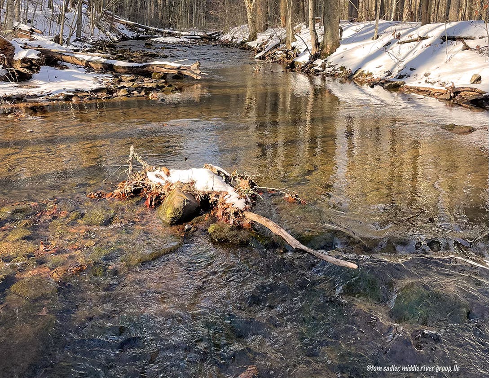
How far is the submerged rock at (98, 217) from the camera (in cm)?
421.1
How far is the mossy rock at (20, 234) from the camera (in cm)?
380.3
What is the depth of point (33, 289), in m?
3.016
